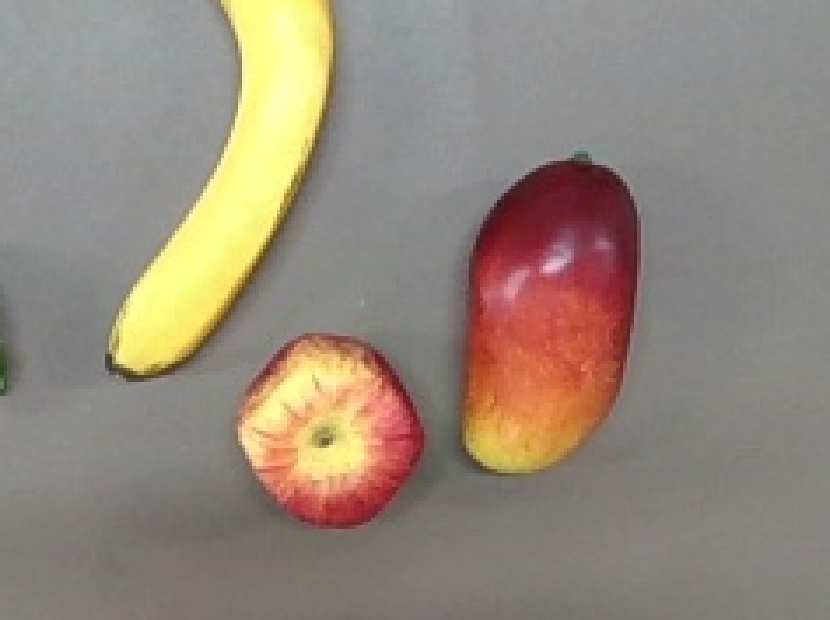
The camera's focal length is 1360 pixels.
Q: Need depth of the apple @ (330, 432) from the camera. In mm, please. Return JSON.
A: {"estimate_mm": 497}
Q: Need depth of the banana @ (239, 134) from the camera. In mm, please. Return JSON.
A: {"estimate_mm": 508}
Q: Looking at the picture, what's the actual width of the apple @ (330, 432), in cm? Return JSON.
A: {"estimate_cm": 6.3}
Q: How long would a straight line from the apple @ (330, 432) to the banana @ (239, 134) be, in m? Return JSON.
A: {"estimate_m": 0.116}
